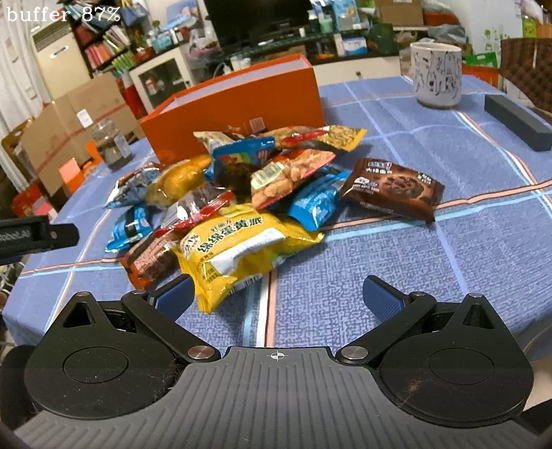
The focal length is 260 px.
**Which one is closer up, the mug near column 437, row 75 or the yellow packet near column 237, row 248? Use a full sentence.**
The mug near column 437, row 75 and the yellow packet near column 237, row 248 differ in depth, and the closer of them is the yellow packet.

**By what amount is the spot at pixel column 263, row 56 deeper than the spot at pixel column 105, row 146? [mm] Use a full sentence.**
Along the depth axis, the spot at pixel column 263, row 56 lies beyond the spot at pixel column 105, row 146 by 928 mm.

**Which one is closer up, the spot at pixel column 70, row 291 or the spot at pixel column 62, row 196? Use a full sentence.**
For the spot at pixel column 70, row 291 versus the spot at pixel column 62, row 196, closer to the camera is the spot at pixel column 70, row 291.

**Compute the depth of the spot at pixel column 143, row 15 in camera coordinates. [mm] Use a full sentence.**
The camera is separated from the spot at pixel column 143, row 15 by 1388 mm.

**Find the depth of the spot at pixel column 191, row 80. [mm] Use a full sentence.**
The spot at pixel column 191, row 80 sits 1529 mm from the camera.

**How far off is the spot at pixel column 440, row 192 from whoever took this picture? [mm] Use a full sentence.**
The z-distance from the camera to the spot at pixel column 440, row 192 is 212 mm.

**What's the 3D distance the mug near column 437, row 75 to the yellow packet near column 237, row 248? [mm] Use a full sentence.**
The 3D distance between the mug near column 437, row 75 and the yellow packet near column 237, row 248 comes to 388 mm.

